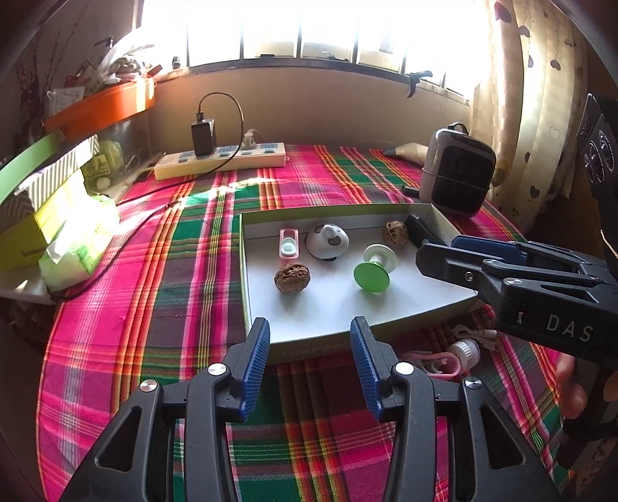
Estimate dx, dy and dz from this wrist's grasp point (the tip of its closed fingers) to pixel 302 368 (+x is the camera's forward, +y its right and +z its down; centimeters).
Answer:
(3.0, -0.4, 4.1)

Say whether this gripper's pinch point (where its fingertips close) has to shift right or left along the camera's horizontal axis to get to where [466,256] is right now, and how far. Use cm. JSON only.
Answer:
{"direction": "right", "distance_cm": 8.0}

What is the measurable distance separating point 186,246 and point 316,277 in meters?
0.15

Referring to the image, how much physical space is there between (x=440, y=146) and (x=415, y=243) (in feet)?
0.50

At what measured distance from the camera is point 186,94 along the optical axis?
416 mm

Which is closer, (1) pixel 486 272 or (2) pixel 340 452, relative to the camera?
(1) pixel 486 272

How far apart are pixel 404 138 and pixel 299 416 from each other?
687mm

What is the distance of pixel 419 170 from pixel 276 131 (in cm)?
35.8

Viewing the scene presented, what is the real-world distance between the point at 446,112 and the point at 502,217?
0.38 meters

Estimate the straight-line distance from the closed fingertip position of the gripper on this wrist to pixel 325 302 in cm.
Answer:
7.3

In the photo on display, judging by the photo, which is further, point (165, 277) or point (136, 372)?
point (165, 277)

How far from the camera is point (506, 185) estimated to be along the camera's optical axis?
40.2 centimetres

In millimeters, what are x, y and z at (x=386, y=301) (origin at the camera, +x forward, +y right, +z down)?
(207, 71, 35)

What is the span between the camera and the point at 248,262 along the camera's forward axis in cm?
22.8

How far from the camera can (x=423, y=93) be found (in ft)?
1.56

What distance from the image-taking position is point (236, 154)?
38.2 centimetres

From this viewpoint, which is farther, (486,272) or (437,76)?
(437,76)

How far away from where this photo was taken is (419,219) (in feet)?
0.85

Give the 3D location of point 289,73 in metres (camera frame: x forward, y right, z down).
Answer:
(0.433, -0.045, -0.448)

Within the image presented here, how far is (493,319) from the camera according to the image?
19.6 centimetres

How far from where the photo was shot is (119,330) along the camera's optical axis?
0.525ft

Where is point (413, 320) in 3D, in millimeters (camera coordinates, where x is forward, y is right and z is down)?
(162, 78, 43)

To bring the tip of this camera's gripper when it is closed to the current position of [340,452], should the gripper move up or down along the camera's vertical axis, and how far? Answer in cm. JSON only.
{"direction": "down", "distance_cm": 8.8}

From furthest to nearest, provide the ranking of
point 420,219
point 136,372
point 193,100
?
point 193,100, point 420,219, point 136,372

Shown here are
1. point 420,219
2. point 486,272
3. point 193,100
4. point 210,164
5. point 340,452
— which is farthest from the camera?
point 193,100

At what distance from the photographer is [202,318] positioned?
0.597 feet

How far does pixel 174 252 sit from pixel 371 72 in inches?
23.46
